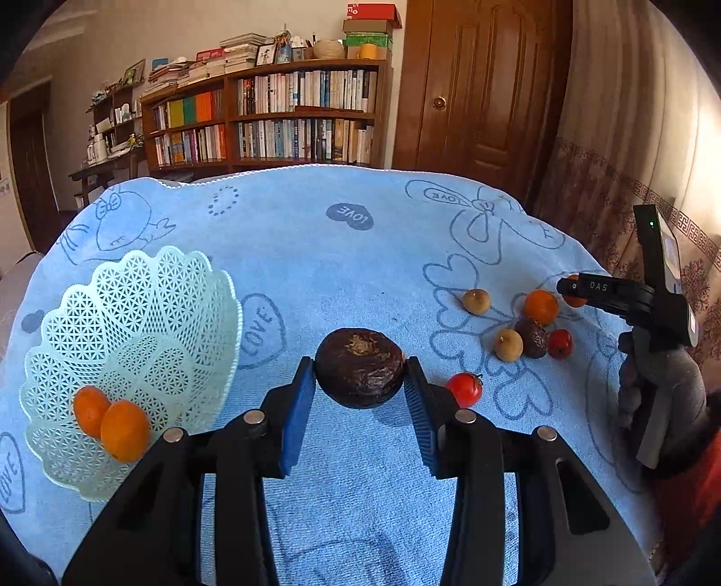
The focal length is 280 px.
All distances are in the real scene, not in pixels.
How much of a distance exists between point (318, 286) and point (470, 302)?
14.8 cm

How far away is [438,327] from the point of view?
242 mm

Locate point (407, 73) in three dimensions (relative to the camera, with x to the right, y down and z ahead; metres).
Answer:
(0.248, -1.103, 1.039)

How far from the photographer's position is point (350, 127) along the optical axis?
44.55 inches

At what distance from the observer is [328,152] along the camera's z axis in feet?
4.075

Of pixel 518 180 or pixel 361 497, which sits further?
pixel 518 180

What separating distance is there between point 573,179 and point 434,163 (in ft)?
2.392

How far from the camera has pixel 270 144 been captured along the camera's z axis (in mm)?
1268

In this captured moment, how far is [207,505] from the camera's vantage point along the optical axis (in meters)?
0.111

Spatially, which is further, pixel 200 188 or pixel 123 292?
pixel 200 188

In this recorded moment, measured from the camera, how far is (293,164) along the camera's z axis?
1280 mm

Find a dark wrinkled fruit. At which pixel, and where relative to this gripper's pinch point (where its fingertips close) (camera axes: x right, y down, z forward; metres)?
[359, 368], offset (0.001, -0.006, -0.024)

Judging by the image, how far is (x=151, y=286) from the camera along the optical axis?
8.16 inches

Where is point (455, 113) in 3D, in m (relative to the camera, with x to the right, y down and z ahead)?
(0.490, -0.911, 1.113)

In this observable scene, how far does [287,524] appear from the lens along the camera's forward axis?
11.4 centimetres

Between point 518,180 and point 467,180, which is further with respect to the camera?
point 518,180

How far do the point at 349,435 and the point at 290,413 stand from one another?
10.3 centimetres

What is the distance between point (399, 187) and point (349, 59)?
922 millimetres
